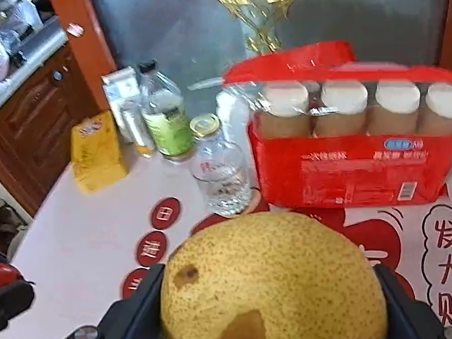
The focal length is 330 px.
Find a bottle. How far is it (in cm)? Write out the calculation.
Location: (162, 105)
Edge pixels: (143, 116), (184, 106)
Size in pixels = sqrt((184 - 143)^2 + (116 - 106)^2) = 42 px
Real size: about 7.0 cm
Distance = focal length * real size / size in pixels = 330 * 7.0 / 42 = 55.0 cm
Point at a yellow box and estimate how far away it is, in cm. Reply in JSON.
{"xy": [97, 153], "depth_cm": 57.2}
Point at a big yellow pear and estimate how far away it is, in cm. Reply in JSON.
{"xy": [275, 321], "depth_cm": 7.8}
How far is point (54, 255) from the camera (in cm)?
48.5
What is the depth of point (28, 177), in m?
1.115
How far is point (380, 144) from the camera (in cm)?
37.9
